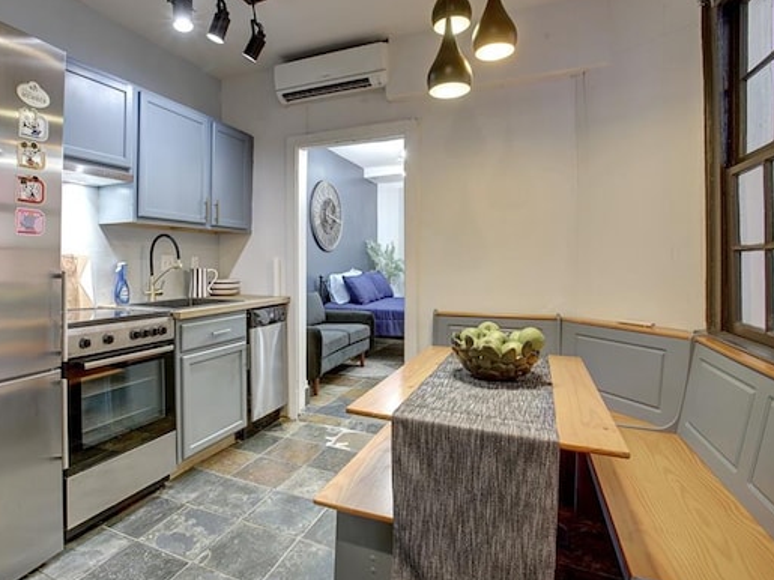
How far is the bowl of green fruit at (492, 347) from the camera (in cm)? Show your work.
Endpoints: (451, 344), (541, 356)
Real size ≈ 30.3 cm
Size in pixels = sqrt((541 - 451)^2 + (356 - 344)^2) = 91 px
Focal length ≈ 440 px
Depth = focal length * real size / size in pixels = 440 * 30.3 / 91 = 146.5 cm
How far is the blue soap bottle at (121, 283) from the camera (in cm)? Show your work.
Endpoints: (121, 261), (121, 305)
Real size ≈ 27.8 cm
Size in pixels = 305 - 261 = 44 px
Depth = focal length * real size / size in pixels = 440 * 27.8 / 44 = 278.0 cm
